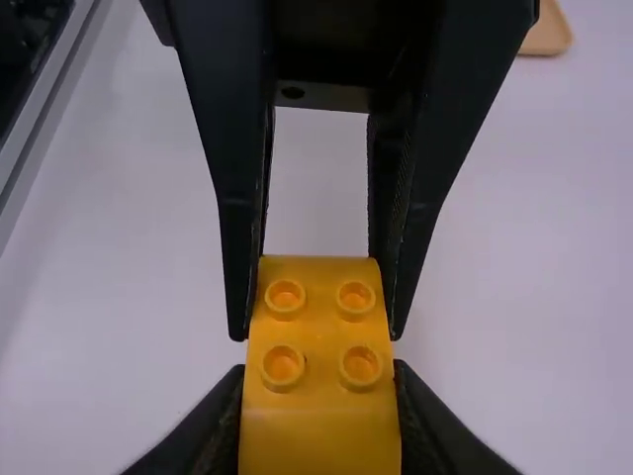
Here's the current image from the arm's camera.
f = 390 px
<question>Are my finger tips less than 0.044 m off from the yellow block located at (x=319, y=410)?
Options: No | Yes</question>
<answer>Yes</answer>
